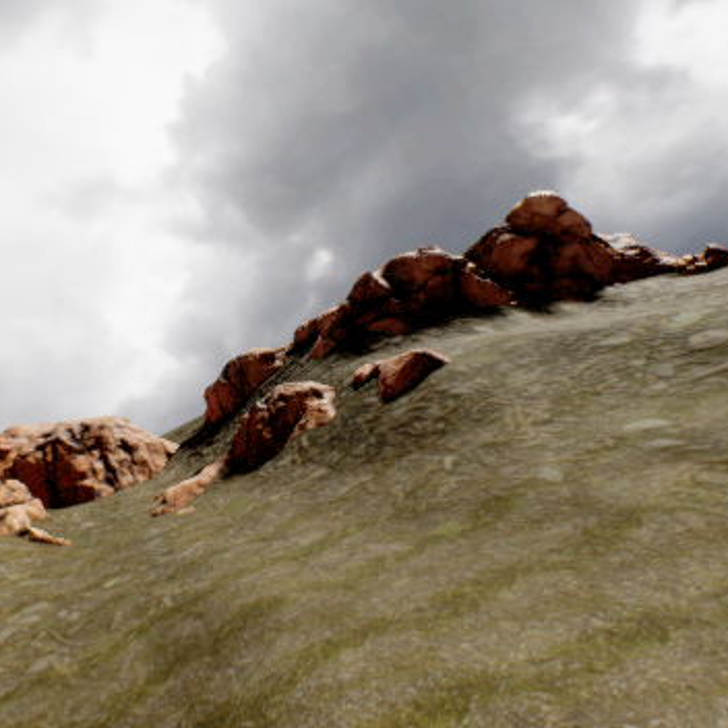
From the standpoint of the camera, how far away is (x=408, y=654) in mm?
10395

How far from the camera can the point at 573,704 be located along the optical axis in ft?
26.6

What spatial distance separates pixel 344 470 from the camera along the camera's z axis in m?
24.3

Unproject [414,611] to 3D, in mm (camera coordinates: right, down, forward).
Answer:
(782, 4359, 12212)

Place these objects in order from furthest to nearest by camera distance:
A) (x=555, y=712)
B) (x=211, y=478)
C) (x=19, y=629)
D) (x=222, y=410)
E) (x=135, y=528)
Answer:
(x=222, y=410) → (x=211, y=478) → (x=135, y=528) → (x=19, y=629) → (x=555, y=712)

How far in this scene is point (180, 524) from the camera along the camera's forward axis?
25769 millimetres

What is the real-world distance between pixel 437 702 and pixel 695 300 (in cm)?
2911

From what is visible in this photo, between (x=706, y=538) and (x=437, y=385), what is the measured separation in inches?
554

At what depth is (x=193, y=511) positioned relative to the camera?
2753 cm

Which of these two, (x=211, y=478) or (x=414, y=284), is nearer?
(x=211, y=478)

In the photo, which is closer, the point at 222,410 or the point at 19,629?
the point at 19,629

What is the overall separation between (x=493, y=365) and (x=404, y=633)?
16632mm

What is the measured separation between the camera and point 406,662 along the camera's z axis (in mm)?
10127

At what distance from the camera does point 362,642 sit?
36.9 feet

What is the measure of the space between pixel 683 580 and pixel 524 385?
1306 cm

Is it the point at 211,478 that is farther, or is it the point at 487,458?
the point at 211,478

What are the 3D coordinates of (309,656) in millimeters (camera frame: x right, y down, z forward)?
(-990, 4818, 11142)

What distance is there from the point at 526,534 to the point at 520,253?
1268 inches

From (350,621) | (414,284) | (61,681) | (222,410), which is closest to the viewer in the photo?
(350,621)

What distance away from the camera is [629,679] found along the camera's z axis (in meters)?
8.58

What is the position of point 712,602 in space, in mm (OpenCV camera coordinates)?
(4785, 3353, 10427)

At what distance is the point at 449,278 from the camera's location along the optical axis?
3854cm

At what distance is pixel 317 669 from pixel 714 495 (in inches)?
340
